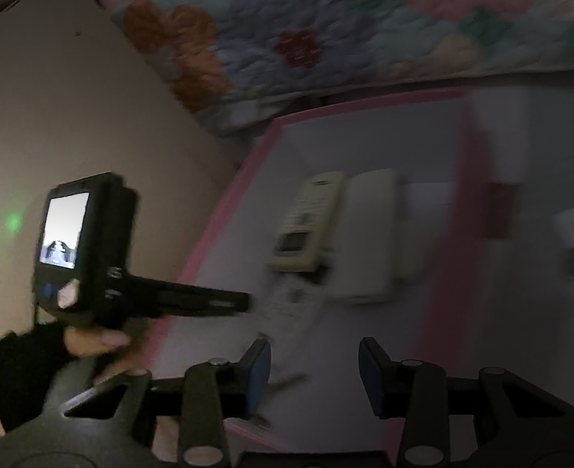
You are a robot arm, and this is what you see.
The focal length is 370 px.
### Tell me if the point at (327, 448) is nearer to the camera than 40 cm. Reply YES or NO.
YES.

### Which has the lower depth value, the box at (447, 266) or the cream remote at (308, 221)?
The box.

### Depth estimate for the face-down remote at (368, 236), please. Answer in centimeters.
32.0 cm.

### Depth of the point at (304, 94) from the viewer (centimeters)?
38.8 cm.

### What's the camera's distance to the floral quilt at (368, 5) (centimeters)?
29.6 cm.

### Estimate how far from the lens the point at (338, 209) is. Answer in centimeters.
37.1 cm.

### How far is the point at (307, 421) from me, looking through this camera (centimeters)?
27.5 cm.

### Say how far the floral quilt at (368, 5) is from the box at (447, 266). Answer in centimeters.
25.1 cm.

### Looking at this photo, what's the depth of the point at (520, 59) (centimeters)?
26.7 cm.

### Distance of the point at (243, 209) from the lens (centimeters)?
35.1 cm.

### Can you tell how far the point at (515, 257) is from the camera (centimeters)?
26.8 cm.

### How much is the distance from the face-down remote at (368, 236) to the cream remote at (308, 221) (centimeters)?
7.4 cm.

